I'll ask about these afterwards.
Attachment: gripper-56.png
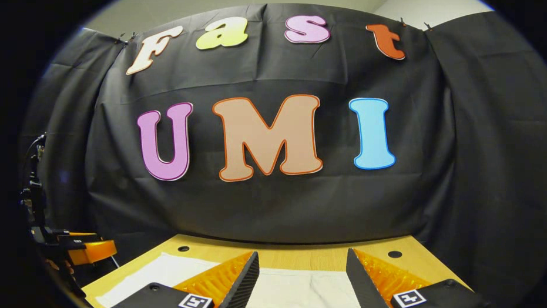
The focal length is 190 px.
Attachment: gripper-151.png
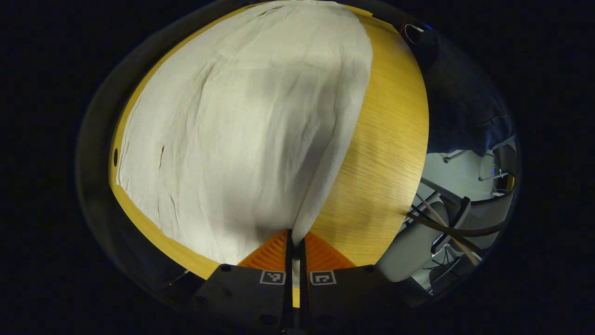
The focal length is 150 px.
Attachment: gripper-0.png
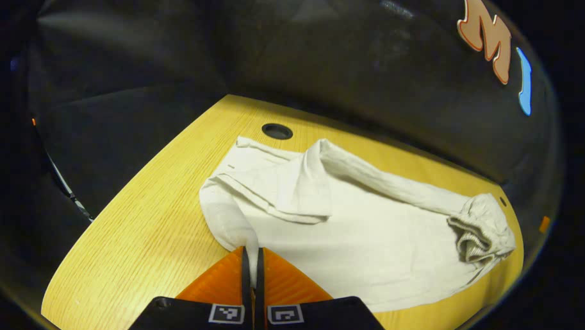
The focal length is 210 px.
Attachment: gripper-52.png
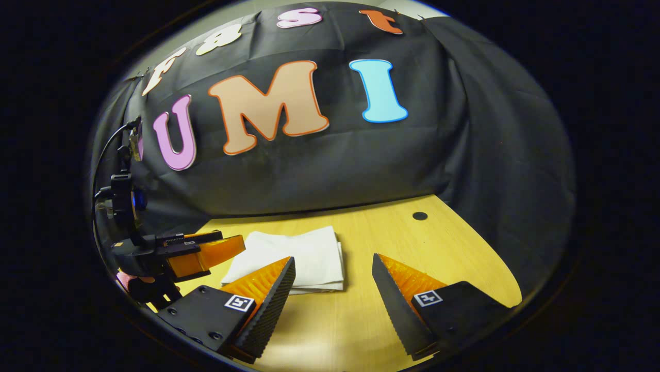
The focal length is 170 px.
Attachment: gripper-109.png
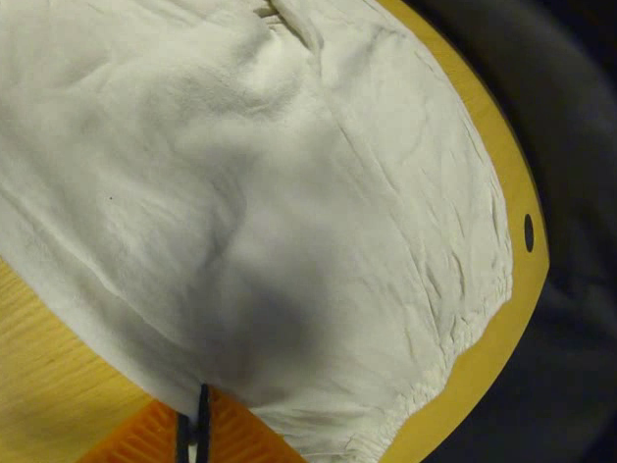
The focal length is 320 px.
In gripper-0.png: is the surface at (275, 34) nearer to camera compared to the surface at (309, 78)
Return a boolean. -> true
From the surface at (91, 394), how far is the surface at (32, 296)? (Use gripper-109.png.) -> roughly 2.4 in
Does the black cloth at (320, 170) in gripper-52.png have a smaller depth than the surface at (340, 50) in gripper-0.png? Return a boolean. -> false
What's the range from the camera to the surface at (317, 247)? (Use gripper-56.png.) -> roughly 24.6 in
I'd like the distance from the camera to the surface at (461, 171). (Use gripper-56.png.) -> roughly 20.7 in
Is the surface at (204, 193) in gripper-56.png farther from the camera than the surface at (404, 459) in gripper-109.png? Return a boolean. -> true
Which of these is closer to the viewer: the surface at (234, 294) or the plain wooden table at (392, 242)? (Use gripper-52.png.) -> the surface at (234, 294)
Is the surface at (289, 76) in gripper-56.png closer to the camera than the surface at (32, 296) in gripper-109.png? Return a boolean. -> false
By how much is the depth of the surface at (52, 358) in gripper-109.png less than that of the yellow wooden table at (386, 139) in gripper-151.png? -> 1.4 in
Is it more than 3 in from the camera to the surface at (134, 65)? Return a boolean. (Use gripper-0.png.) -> true
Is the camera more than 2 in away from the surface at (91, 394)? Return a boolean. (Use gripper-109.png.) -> true
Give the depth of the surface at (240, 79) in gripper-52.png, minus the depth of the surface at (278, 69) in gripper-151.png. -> 9.4 in
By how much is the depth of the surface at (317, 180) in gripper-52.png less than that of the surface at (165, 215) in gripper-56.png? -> 4.3 in
